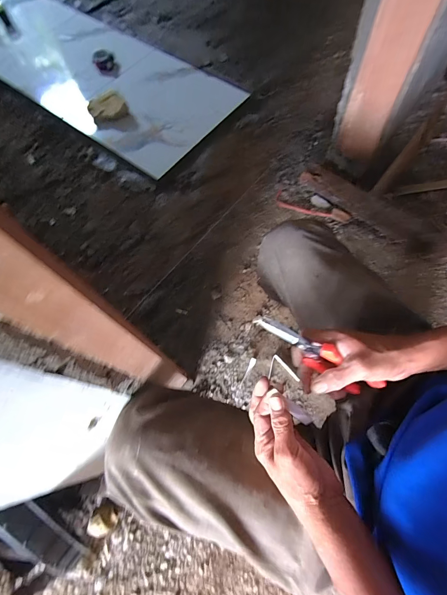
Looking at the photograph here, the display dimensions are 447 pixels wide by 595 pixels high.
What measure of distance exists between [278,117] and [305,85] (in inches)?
8.39

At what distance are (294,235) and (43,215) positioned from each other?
2.813 ft

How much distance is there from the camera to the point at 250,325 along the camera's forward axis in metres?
0.885

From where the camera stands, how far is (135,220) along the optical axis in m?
0.973

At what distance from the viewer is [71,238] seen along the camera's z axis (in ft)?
3.267

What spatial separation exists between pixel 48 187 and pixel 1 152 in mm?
285

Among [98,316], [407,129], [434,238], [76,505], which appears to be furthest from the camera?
[407,129]

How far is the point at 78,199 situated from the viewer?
1.026 metres

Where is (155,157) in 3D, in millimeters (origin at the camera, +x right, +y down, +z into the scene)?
(-222, -460, 1017)

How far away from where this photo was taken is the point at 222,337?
2.867ft

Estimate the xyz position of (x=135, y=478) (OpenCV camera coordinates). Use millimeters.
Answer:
(-115, 238, 422)

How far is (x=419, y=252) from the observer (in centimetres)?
89.8

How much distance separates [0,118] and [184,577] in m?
1.524

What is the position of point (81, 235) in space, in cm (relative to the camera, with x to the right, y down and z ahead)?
(-45.1, -20.0, 100.0)

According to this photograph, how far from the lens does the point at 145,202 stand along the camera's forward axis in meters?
0.977

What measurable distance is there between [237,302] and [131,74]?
0.991m

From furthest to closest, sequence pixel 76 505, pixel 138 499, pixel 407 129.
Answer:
pixel 407 129
pixel 76 505
pixel 138 499

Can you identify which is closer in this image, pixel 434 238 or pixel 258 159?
pixel 434 238

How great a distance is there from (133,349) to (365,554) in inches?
12.86

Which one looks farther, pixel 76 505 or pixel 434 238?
pixel 434 238

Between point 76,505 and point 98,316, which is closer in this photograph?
point 98,316

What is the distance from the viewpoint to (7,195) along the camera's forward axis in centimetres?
100.6

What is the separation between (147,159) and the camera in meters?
1.007
